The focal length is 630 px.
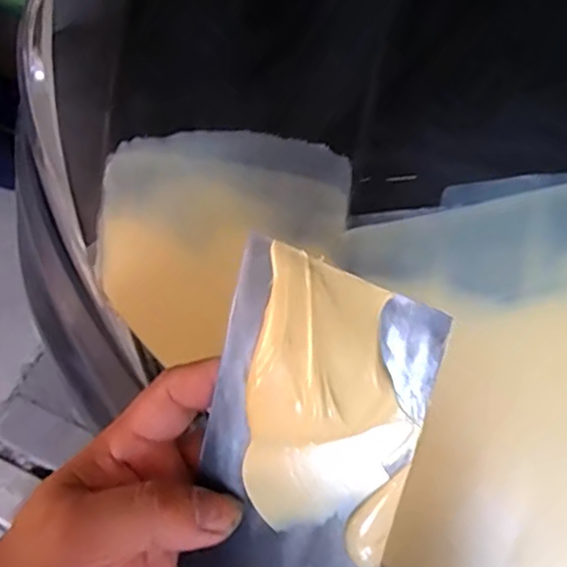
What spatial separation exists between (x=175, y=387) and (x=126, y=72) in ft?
0.899

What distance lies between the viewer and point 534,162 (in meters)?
0.386

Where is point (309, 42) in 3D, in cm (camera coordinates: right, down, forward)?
(1.8, -16.4, 42.2)

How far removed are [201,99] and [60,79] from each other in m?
0.140

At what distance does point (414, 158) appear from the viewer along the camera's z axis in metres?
0.388

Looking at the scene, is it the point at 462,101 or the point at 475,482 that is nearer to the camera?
the point at 475,482

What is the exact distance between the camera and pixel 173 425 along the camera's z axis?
0.780 feet

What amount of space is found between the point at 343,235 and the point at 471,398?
119 millimetres

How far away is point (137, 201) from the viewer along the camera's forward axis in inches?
16.16

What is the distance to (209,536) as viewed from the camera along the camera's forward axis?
0.222 metres

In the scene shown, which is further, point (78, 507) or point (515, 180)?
point (515, 180)

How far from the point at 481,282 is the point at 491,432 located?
8.4 centimetres

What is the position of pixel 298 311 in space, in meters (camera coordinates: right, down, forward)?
(0.005, 0.009, 0.209)

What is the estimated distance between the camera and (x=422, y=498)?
0.358 metres

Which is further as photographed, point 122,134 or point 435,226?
point 122,134

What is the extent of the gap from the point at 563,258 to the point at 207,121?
0.774 ft

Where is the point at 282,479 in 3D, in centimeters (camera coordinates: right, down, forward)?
(0.0, 7.2, 23.1)

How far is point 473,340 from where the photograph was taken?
36.0 centimetres

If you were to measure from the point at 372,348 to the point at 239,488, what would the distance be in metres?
0.075

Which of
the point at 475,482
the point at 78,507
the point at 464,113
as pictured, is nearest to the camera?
the point at 78,507

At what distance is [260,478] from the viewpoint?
0.232 meters

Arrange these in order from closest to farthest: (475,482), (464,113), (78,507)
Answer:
(78,507)
(475,482)
(464,113)

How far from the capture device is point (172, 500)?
0.217m
